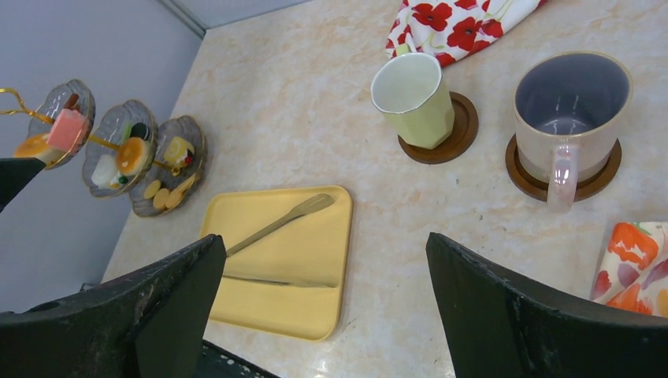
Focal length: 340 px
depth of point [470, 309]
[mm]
104 millimeters
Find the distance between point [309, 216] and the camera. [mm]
531 millimeters
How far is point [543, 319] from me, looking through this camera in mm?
69 millimeters
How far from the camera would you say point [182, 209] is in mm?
701 millimeters
